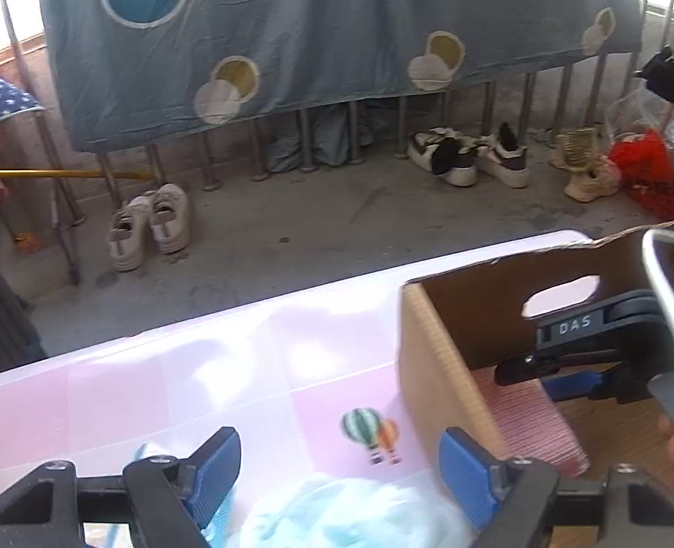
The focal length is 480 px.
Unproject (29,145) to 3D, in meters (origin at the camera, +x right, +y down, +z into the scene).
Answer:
(-0.900, -0.406, 1.164)

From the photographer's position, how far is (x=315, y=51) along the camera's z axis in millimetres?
1155

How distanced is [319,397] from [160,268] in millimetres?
889

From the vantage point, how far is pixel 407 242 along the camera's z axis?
116.5 cm

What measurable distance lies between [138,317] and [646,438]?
1011mm

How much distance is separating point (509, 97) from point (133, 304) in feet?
4.14

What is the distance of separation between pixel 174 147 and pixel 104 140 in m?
0.22

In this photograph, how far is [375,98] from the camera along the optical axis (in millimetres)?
1352

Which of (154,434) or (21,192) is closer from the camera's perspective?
(154,434)

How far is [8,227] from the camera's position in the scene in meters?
1.15

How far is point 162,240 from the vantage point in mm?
1153

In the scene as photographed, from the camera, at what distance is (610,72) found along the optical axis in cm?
136.9

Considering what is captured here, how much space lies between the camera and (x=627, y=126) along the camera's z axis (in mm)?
1411

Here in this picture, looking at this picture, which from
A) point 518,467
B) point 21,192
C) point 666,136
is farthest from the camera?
point 666,136

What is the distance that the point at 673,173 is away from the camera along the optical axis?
1135 mm

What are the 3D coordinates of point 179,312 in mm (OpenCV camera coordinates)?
(-354, 83, 1034)

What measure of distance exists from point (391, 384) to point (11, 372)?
0.39 meters

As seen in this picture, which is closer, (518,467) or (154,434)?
(518,467)

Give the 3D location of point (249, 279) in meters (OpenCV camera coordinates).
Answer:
(-0.203, 0.010, 1.101)

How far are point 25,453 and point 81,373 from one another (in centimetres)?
9.6

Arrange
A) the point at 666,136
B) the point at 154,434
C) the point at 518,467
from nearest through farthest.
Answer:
1. the point at 518,467
2. the point at 154,434
3. the point at 666,136

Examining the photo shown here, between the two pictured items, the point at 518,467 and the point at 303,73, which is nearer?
the point at 518,467

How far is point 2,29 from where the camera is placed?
918mm
